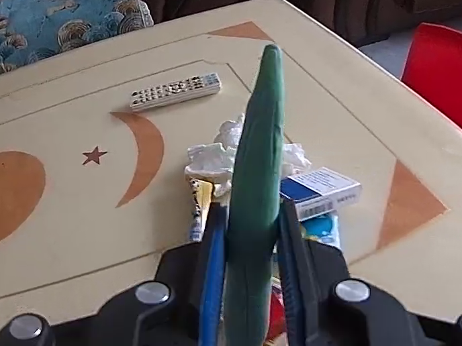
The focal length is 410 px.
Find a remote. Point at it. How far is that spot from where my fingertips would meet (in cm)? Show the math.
Where the fingertips would meet: at (252, 222), depth ≈ 13.1 cm
Remote: at (176, 91), depth ≈ 60.6 cm
Ahead = object depth − fingertip depth = 60.6 − 13.1 = 47.5 cm
Right of the fingertips ≈ -11.3 cm
Down from the fingertips ≈ -6.9 cm
Distance = √(ahead² + right² + down²) = √(47.5² + (-11.3)² + (-6.9)²) = 49.3 cm
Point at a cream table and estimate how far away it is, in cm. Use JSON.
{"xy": [65, 218], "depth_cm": 44.1}
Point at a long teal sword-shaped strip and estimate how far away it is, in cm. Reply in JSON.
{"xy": [256, 193], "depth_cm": 10.8}
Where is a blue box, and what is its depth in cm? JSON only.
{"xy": [319, 189], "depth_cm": 39.3}
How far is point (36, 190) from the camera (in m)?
0.481
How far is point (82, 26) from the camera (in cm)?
111.9
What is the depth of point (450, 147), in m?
0.483
